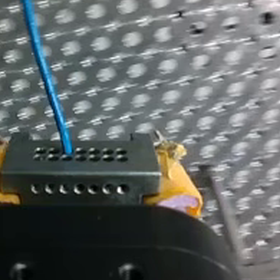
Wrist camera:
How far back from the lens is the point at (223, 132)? 30.1 cm
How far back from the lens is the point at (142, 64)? 28.3 cm
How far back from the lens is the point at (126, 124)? 29.6 cm
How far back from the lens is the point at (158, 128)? 29.8 cm
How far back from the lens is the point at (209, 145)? 30.3 cm
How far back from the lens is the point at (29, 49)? 28.0 cm
